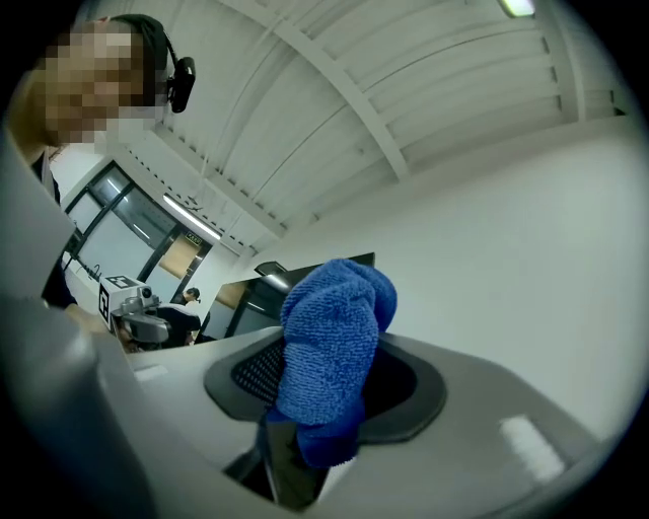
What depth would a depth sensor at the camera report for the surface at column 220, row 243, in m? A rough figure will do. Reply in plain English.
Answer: Roughly 2.95m from the viewpoint.
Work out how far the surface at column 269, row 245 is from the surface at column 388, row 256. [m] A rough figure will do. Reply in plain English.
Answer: They're about 2.47m apart.
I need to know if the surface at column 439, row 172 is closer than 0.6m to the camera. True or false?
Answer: False
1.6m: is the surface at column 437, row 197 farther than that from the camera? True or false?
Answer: False
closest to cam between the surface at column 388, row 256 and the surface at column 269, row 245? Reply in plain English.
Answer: Pretty sure it's the surface at column 388, row 256.
